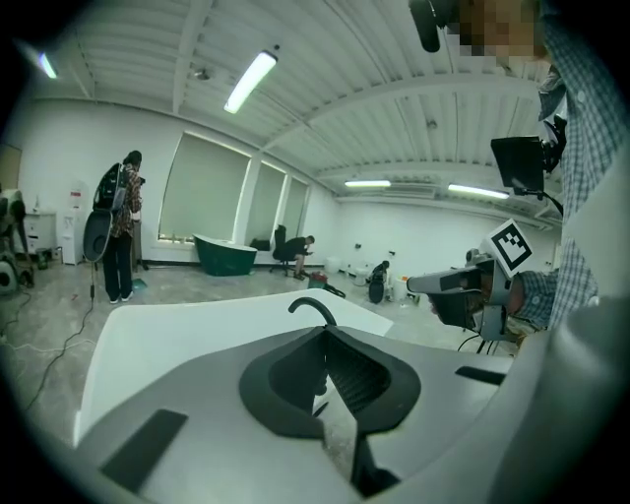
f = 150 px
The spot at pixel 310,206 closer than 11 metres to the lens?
yes
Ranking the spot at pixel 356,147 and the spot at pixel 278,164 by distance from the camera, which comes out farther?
the spot at pixel 278,164
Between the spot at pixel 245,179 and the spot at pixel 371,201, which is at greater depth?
the spot at pixel 371,201
